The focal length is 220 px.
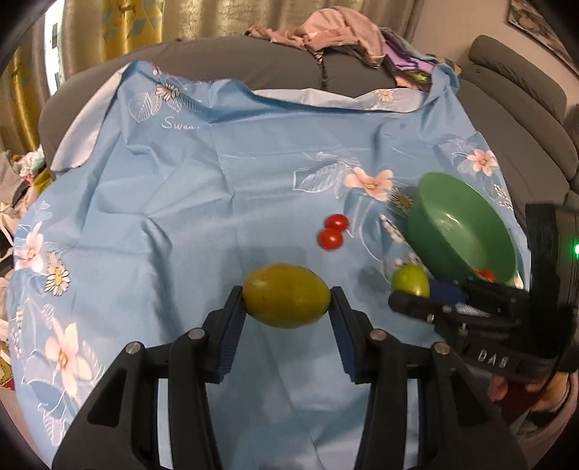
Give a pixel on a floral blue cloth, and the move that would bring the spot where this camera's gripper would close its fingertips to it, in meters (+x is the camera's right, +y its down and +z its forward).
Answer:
(216, 173), offset (-0.100, -0.121, 0.153)

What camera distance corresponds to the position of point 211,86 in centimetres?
35.7

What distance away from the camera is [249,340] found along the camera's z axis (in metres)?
0.191

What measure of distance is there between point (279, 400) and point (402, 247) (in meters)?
0.215

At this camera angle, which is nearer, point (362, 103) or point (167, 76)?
point (167, 76)

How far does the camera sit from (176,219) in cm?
23.8

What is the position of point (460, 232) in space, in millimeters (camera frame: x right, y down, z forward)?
(306, -7, 313)

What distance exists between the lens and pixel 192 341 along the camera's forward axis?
0.069m

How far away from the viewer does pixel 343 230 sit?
27.6 centimetres

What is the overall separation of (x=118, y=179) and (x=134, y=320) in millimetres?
253

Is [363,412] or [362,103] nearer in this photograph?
[363,412]

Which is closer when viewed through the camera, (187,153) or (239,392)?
(239,392)

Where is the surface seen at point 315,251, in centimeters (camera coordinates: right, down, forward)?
(3.0, 1.8, 26.4)

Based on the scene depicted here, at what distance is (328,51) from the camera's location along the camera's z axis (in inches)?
18.12

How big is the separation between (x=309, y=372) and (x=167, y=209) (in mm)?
234

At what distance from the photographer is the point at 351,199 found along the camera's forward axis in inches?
11.59

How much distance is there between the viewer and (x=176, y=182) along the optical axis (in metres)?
0.265
